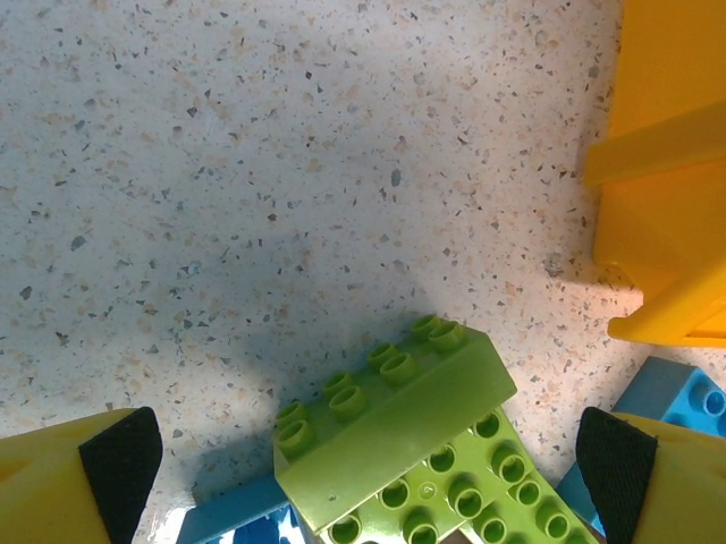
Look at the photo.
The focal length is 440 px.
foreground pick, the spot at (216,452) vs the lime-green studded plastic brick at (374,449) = the lime-green studded plastic brick at (374,449)
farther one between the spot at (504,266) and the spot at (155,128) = the spot at (504,266)
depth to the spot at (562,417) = 15.6 cm
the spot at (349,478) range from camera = 10.8 cm
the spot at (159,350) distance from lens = 12.7 cm
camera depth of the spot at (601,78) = 15.8 cm
